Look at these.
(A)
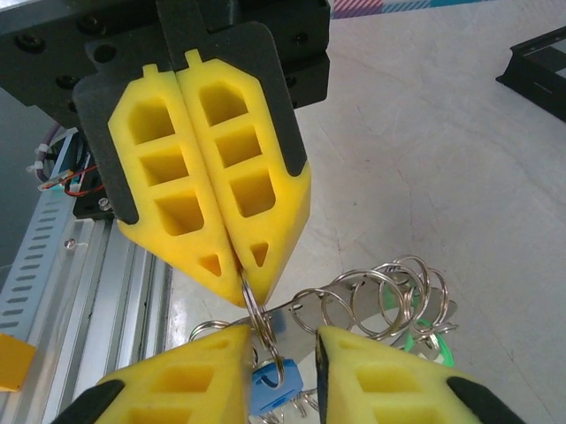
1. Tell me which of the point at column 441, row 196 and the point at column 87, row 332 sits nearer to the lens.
point at column 87, row 332
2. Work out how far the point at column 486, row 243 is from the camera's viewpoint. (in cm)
30.2
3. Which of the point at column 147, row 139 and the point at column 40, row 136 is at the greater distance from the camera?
point at column 40, row 136
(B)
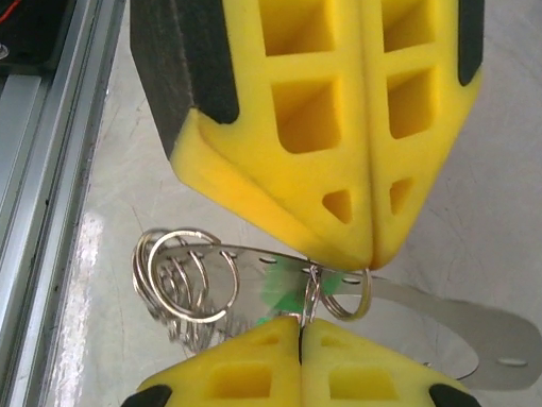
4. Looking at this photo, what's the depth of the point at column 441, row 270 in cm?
25.8
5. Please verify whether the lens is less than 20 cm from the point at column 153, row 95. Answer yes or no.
Yes.
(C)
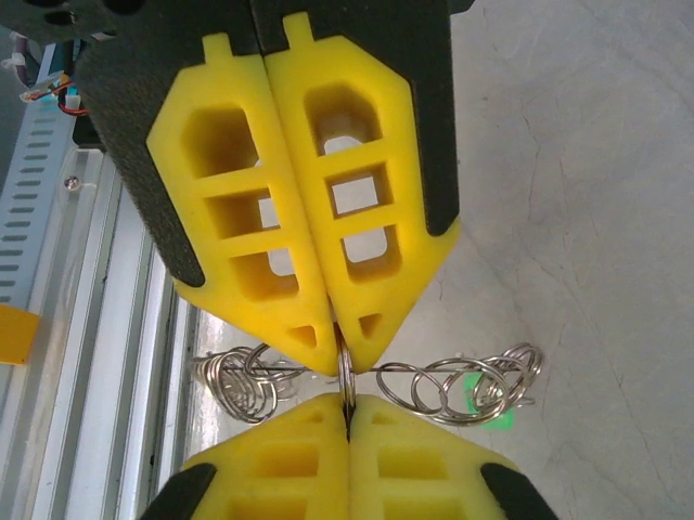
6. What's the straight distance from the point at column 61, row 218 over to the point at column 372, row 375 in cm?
24.2
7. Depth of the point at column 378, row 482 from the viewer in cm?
6.0
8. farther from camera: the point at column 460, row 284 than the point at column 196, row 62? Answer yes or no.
Yes.
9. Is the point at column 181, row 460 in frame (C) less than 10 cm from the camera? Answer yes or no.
No.
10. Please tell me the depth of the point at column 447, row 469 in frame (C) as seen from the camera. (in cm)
6.6
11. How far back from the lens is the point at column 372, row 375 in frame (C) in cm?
25.5
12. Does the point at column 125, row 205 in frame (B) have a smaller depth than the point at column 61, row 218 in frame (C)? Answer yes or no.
Yes.
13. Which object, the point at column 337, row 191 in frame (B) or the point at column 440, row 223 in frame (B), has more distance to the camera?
point at column 440, row 223 in frame (B)
